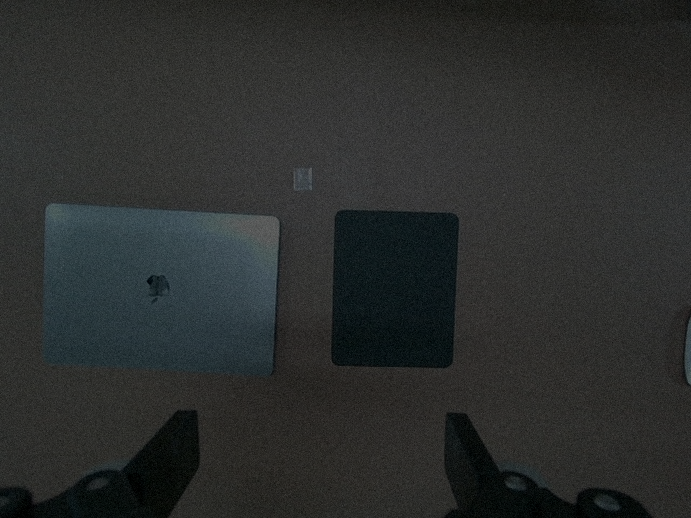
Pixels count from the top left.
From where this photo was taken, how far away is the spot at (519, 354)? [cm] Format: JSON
{"answer_cm": 56.4}
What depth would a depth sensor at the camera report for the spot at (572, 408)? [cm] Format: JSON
{"answer_cm": 56.9}
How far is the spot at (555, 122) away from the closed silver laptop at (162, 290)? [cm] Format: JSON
{"answer_cm": 55.9}
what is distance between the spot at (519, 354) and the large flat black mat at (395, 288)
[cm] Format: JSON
{"answer_cm": 19.2}
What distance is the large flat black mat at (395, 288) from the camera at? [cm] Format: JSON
{"answer_cm": 55.6}
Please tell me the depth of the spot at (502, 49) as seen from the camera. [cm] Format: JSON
{"answer_cm": 53.7}
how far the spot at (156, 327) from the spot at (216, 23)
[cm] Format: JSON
{"answer_cm": 40.1}
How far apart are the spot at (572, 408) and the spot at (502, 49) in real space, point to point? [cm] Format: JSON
{"answer_cm": 49.0}
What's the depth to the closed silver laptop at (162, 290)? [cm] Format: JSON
{"answer_cm": 54.4}
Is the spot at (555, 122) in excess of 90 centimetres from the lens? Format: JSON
{"answer": false}
